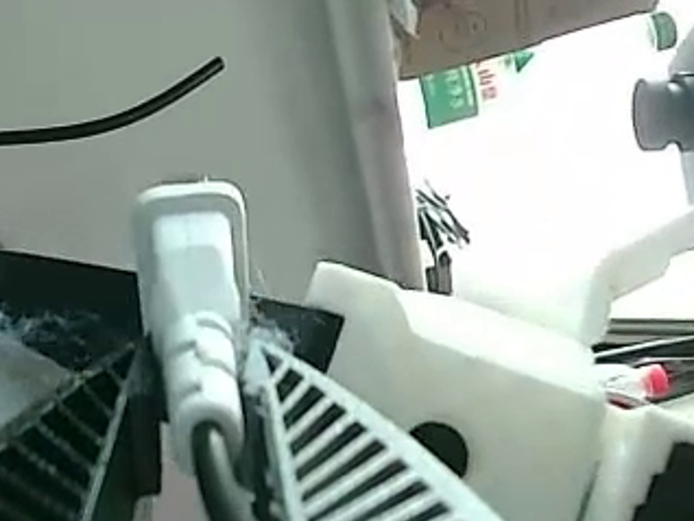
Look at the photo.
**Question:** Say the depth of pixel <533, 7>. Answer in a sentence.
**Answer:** The distance between the lens and pixel <533, 7> is 0.609 m.

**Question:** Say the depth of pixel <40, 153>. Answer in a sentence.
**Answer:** The distance between the lens and pixel <40, 153> is 0.578 m.

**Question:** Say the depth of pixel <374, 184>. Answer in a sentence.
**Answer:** The distance between the lens and pixel <374, 184> is 0.651 m.

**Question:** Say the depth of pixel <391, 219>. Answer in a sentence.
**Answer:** The distance between the lens and pixel <391, 219> is 0.671 m.

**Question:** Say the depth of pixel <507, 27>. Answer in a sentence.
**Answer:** The distance between the lens and pixel <507, 27> is 0.614 m.

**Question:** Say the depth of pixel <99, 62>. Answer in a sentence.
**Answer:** The distance between the lens and pixel <99, 62> is 0.539 m.

